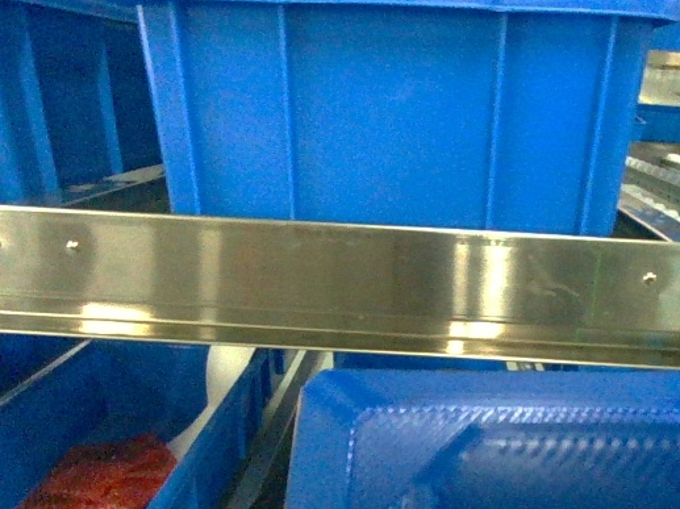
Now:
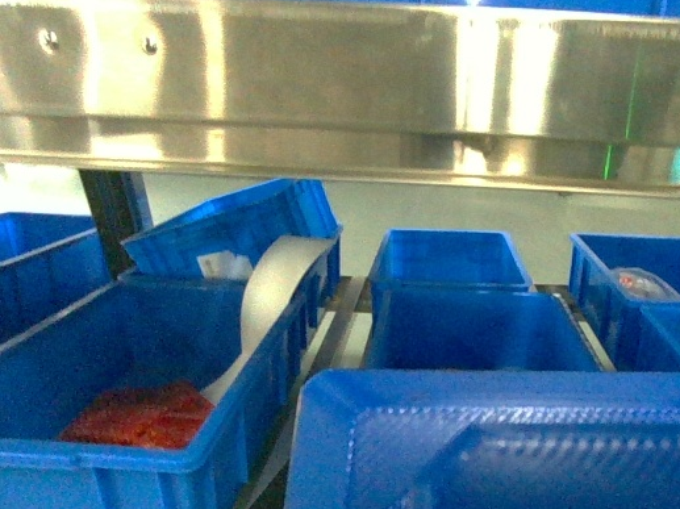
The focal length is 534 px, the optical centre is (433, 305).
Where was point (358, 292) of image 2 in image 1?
hidden
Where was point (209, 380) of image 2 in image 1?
[177, 431]
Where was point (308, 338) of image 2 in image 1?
[273, 388]
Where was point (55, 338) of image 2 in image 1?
[29, 401]
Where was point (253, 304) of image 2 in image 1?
[217, 361]
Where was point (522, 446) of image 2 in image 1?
on the gripper
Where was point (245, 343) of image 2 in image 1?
[210, 396]
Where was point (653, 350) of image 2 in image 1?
hidden
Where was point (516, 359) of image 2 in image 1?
hidden
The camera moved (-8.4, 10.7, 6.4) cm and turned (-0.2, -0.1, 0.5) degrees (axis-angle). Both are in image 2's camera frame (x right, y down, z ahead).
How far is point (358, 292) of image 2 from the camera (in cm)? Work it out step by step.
In image 1: hidden, so can't triangulate
Depth by eye ≈ 131.6 cm
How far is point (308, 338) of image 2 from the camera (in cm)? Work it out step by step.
In image 1: (273, 388)
Lens distortion: small
With the camera's turn undone = (273, 388) rotated by (0.2, 0.1, -0.5) degrees = (275, 387)
Parallax in y = 387 - 338 = 49 px
Pixels from centre = 387 - 305 = 82 px
Depth = (focal length × move down - pixels from centre × move ahead) / parallax = (534 × 10.7 - 82 × 6.4) / 49 = (5713.8 - 524.8) / 49 = 5189 / 49 = 105.9 cm
